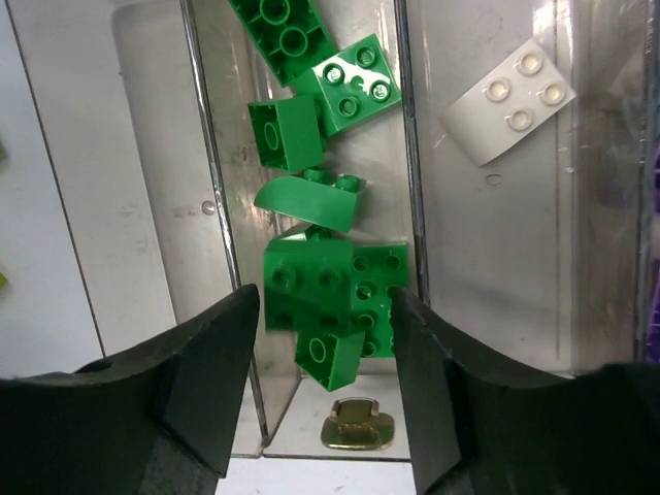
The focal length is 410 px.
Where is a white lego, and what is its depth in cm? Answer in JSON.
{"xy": [510, 101], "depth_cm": 17.4}
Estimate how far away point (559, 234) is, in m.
0.204
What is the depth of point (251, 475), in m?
0.278
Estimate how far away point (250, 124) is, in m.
0.195
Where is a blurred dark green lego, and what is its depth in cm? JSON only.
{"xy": [309, 300], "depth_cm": 15.7}
